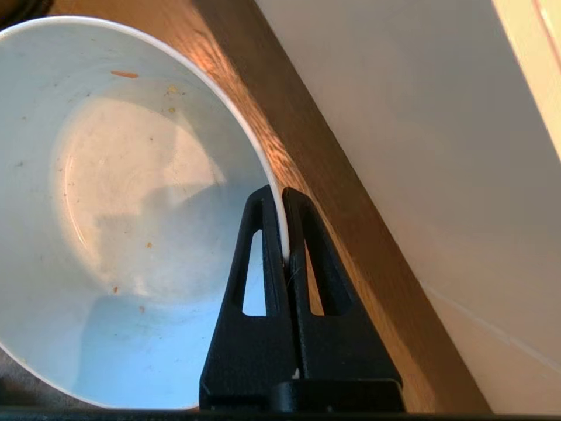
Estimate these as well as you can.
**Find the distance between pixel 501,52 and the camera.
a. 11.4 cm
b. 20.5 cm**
b

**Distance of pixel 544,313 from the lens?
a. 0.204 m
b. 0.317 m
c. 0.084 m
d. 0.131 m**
b

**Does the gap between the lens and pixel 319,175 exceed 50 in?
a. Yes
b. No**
b

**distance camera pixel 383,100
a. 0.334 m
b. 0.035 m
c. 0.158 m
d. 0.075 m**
a

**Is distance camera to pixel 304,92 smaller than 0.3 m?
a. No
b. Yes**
a

